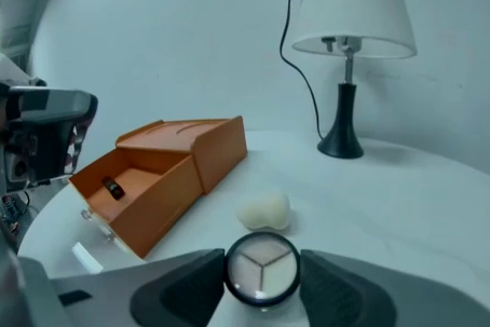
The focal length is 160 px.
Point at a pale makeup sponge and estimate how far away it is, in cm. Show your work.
Pixel: (264, 209)
Edge pixels: (236, 212), (290, 212)
Size in pixels = 290 - 236 = 54 px
Actual size ≈ 5.5 cm
Depth = focal length · actual size / size in pixels = 160 · 5.5 / 54 = 16.3 cm
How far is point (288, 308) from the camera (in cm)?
9.9
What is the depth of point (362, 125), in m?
0.396
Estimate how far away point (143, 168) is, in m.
0.289
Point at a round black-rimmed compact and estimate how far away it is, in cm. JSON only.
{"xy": [262, 274], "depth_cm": 8.8}
